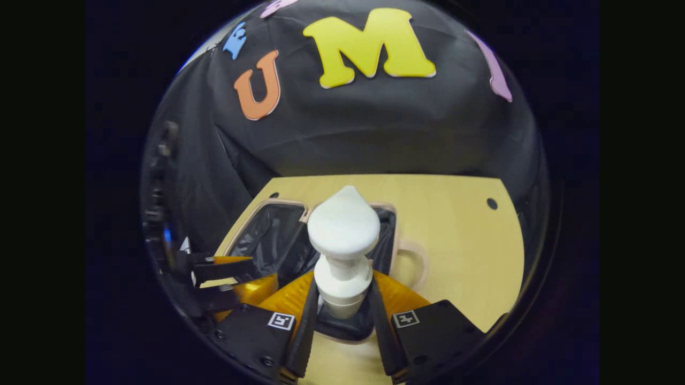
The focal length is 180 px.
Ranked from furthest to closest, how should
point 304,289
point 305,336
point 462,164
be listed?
point 462,164 > point 304,289 > point 305,336

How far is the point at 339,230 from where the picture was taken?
0.262 feet

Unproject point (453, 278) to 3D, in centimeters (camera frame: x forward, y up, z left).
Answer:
(29.8, -17.5, -25.2)

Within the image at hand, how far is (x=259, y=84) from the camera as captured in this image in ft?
1.646

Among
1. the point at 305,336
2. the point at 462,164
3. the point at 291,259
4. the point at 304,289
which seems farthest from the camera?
the point at 462,164

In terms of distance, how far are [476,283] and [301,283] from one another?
381mm

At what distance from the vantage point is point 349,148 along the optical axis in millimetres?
612

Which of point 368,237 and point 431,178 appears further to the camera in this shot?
point 431,178

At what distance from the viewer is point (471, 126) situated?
1.335 ft

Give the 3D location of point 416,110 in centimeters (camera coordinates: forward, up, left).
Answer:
(44.2, 35.7, -24.8)

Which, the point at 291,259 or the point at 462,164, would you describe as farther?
the point at 462,164

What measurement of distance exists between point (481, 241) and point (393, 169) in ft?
1.427

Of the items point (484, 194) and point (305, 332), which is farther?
point (484, 194)

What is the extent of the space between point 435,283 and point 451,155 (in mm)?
499

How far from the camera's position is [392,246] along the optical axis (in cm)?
33.9

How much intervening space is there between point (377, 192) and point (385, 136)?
225 mm

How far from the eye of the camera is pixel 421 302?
8.1cm

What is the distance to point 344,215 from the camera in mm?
86

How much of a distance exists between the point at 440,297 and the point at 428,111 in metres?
0.588

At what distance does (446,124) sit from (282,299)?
648mm

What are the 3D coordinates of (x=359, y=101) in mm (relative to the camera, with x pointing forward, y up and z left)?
(470, 392, -65)

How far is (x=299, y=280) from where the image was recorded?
125mm

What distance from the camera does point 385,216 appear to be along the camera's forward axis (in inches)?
16.53
